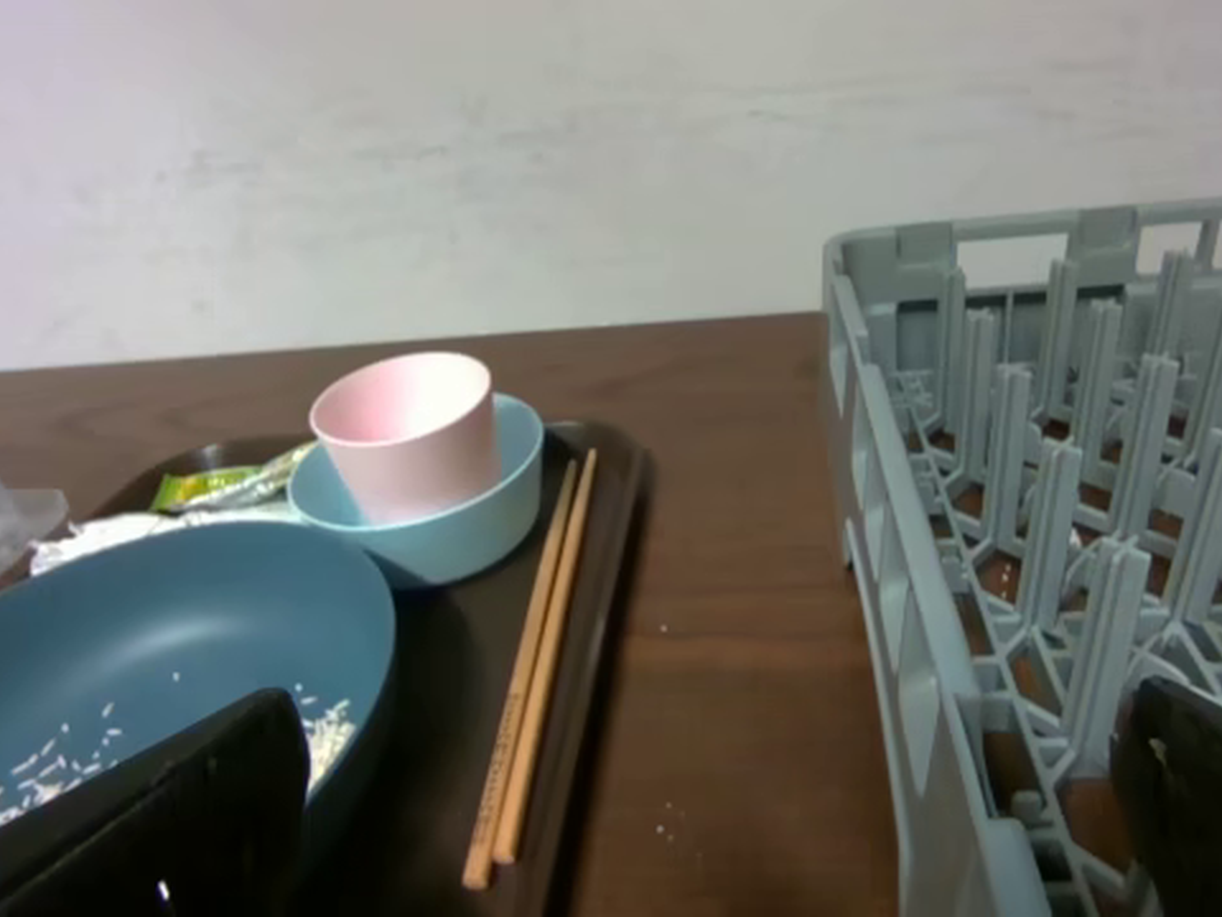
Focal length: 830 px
1. From the camera's view, compared with the light blue bowl at (x=436, y=548), is the blue plate at (x=215, y=612) right or left?
left
2. In this photo, which way must the blue plate at (x=215, y=612) travel vertically to reach the brown tray at (x=390, y=867): up or down?
down
3. Is a gripper opening of 4 centimetres wide enough to fit around the pale pink cup at (x=395, y=398)? Yes or no?
no
